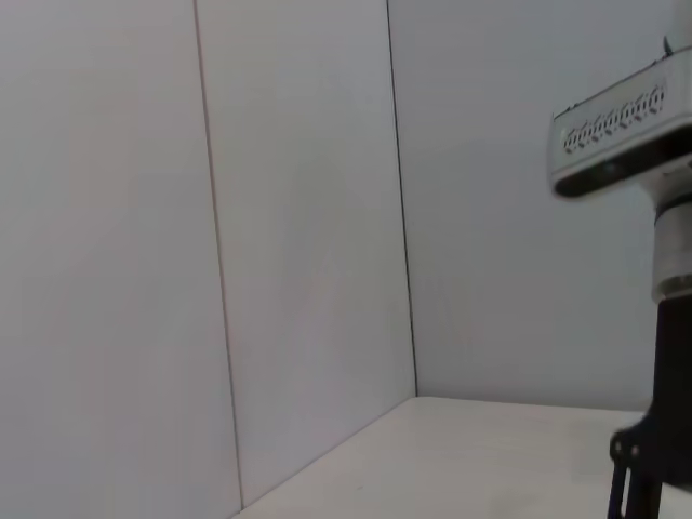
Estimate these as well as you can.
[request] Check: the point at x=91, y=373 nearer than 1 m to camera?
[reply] Yes
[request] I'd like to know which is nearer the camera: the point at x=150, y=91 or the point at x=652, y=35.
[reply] point at x=150, y=91
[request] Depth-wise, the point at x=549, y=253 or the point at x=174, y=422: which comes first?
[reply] point at x=174, y=422
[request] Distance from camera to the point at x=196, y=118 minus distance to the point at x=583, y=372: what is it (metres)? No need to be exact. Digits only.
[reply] -0.26
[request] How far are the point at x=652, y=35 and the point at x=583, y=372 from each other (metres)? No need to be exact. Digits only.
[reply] 0.39
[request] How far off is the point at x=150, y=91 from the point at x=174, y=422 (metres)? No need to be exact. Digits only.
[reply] 0.25
